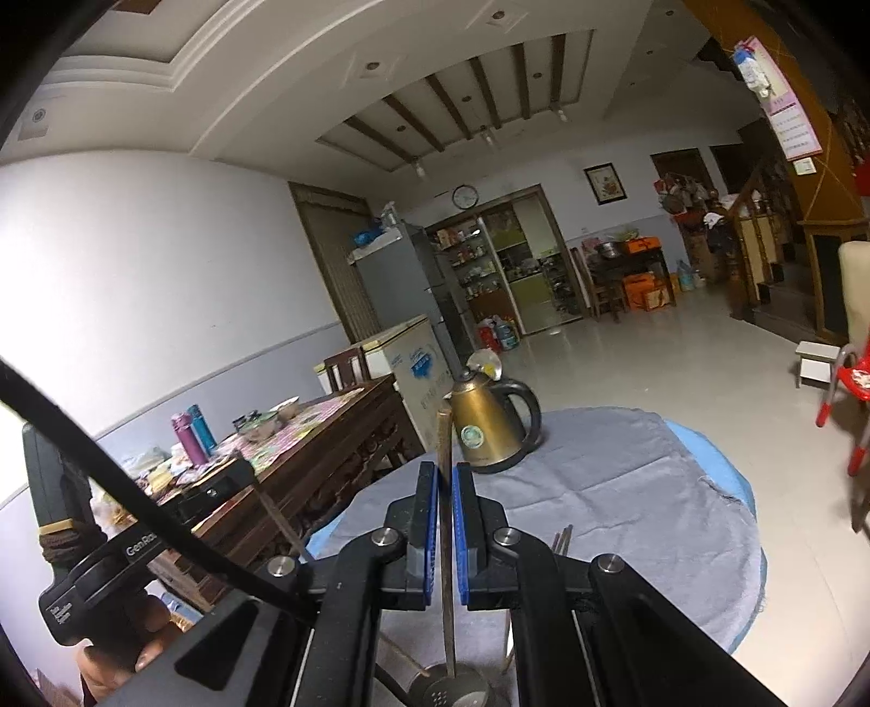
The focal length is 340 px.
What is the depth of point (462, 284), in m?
4.736
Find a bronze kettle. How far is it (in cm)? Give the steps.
Pixel: (493, 435)
Endpoints: (490, 378), (506, 469)
Span in pixels = sqrt((506 - 490)^2 + (469 - 378)^2) = 92 px
Physical span ≈ 19.9 cm
Depth = focal length * physical span / span in pixels = 340 * 19.9 / 92 = 73.5 cm
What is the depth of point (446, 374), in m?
2.926
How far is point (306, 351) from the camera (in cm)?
223.6
